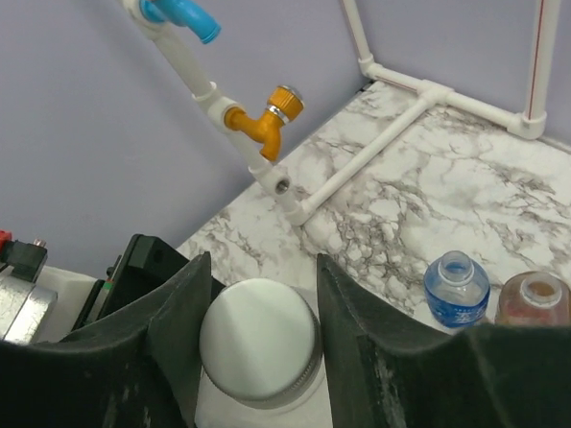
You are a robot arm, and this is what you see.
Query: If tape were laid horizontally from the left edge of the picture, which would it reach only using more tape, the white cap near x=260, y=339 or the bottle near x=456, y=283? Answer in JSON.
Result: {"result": "the bottle"}
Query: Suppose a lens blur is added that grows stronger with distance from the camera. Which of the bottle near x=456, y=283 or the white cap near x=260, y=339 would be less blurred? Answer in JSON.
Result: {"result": "the white cap"}
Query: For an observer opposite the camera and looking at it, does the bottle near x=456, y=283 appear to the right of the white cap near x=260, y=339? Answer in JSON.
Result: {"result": "no"}
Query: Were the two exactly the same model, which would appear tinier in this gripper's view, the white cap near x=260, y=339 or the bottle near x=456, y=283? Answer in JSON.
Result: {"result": "the bottle"}
